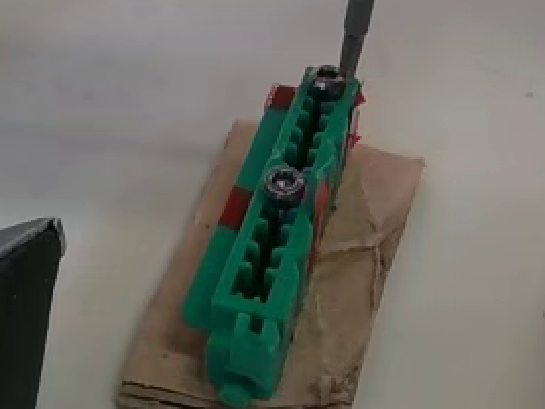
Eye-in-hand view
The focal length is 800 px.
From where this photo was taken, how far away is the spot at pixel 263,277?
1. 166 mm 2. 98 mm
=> 2.
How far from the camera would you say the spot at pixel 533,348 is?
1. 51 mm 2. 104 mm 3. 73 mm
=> 2.
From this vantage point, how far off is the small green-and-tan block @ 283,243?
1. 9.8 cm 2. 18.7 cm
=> 1.
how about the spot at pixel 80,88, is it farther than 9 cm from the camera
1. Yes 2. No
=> 1.
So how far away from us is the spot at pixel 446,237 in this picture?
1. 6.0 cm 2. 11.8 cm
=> 2.
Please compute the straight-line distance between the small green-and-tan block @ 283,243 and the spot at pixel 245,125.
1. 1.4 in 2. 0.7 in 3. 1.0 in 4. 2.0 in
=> 1.
